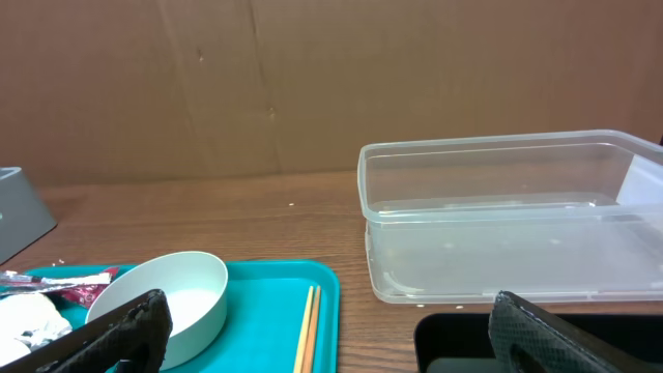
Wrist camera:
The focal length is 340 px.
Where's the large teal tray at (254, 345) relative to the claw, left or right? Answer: left
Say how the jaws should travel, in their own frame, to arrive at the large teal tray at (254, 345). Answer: left 0.068 m, down 0.188 m and forward 0.144 m
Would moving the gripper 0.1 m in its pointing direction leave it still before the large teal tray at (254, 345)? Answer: yes
